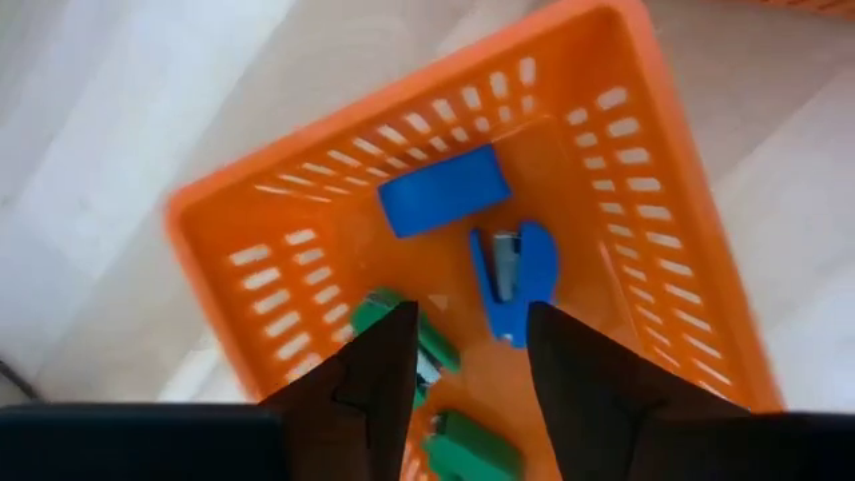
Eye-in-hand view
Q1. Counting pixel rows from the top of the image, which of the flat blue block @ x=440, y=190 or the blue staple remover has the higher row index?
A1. The blue staple remover

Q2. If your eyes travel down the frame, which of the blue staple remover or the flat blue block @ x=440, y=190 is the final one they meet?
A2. The blue staple remover

